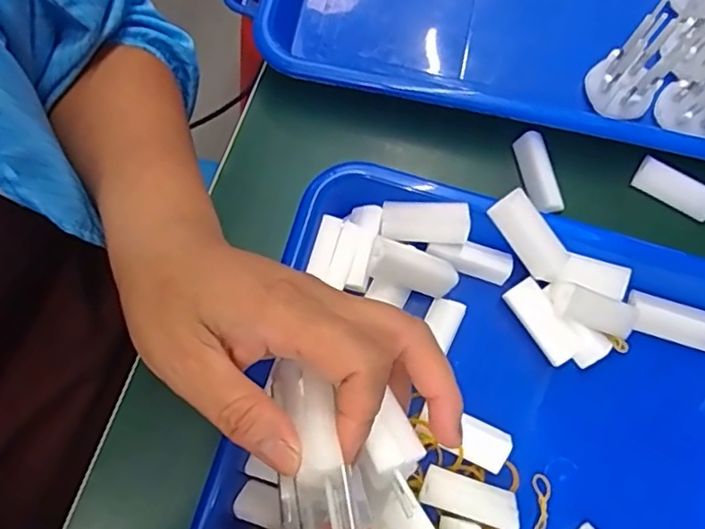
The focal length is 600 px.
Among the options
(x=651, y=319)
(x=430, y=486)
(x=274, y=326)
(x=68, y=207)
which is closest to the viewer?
(x=274, y=326)

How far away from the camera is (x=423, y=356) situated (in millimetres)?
222

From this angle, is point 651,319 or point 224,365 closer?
point 224,365

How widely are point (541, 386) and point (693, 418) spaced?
0.272 ft

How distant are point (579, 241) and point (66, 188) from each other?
0.25 meters

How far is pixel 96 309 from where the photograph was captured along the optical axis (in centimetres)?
31.1

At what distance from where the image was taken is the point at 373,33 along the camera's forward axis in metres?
0.36

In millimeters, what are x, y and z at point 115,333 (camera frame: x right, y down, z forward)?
(-130, 38, 328)

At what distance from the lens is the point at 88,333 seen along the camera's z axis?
31.1 centimetres

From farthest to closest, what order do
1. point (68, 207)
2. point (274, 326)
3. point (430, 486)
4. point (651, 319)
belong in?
point (651, 319), point (430, 486), point (68, 207), point (274, 326)

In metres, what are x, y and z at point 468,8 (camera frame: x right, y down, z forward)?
(0.071, -0.156, 0.368)

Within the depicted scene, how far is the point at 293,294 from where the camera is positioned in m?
0.21

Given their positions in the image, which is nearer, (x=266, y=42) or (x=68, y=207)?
(x=68, y=207)

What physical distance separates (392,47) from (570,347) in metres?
0.20

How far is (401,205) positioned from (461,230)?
0.03m

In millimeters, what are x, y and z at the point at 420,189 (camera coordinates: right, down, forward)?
(36, -39, 316)

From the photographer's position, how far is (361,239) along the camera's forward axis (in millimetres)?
317

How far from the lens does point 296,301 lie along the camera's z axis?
208 millimetres

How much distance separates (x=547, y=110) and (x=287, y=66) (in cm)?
14.3

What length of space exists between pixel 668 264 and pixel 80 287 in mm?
301

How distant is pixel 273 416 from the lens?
0.21 m

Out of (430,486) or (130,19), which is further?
(130,19)

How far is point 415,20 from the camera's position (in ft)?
1.18
